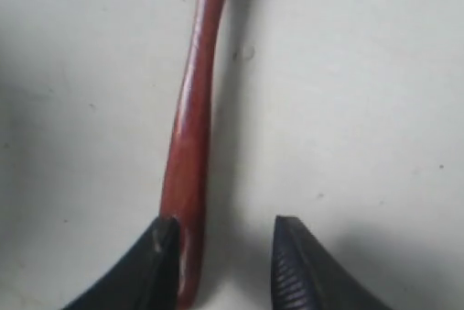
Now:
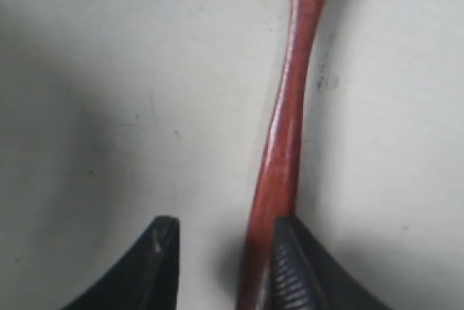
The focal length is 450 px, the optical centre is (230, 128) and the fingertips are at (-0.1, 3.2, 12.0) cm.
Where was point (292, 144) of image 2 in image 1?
[201, 116]
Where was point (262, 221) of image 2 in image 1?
[174, 192]
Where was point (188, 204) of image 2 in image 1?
[103, 178]
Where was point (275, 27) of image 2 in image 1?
out of view
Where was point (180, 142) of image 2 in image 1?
[95, 115]
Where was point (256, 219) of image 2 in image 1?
[168, 190]
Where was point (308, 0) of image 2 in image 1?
out of view
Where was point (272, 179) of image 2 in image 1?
[181, 150]
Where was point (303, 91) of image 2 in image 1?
[212, 63]
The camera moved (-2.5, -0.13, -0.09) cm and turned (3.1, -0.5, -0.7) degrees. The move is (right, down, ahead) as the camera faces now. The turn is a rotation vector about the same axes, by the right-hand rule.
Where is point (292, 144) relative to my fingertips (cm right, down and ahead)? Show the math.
In image 1: (201, 116)
Lens distortion: small
With the camera's turn undone = (201, 116) rotated by (-3.1, 0.5, 0.7) degrees = (205, 140)
Disparity in x = 205 − 292 = -87 px
Pixels from centre = 205 − 230 = -25 px
Depth = (focal length × move right − pixels from centre × move ahead) / disparity = (450 × (-2.5) − (-25) × (-0.09)) / (-87) = (-1125 − 2.25) / (-87) = -1127.25 / (-87) = 13.0 cm
Right of the camera = (x − centre x) × depth / focal length = (292 − 230) × 13.0 / 450 = 1.8 cm
Down from the camera = (y − centre y) × depth / focal length = (144 − 128) × 13.0 / 450 = 0.5 cm
From the fingertips = (right, down, depth) − fingertips = (1.8, 0.5, 13.0) − (-0.1, 3.2, 12.0) = (1.9, -2.7, 1.0) cm
Would closing now pinch that exact spot? no
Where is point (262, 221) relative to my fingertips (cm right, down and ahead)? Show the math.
In image 1: (174, 192)
Lens distortion: small
With the camera's turn undone = (174, 192) rotated by (-3.1, 0.5, 0.7) degrees = (177, 216)
Disparity in x = 177 − 262 = -85 px
Pixels from centre = 177 − 230 = -53 px
Depth = (focal length × move right − pixels from centre × move ahead) / disparity = (450 × (-2.5) − (-53) × (-0.09)) / (-85) = (-1125 − 4.77) / (-85) = -1129.77 / (-85) = 13.3 cm
Right of the camera = (x − centre x) × depth / focal length = (262 − 230) × 13.3 / 450 = 0.9 cm
Down from the camera = (y − centre y) × depth / focal length = (221 − 128) × 13.3 / 450 = 2.7 cm
From the fingertips = (right, down, depth) − fingertips = (0.9, 2.7, 13.3) − (-0.1, 3.2, 12.0) = (1.0, -0.5, 1.3) cm
Would closing now pinch that exact spot? maybe
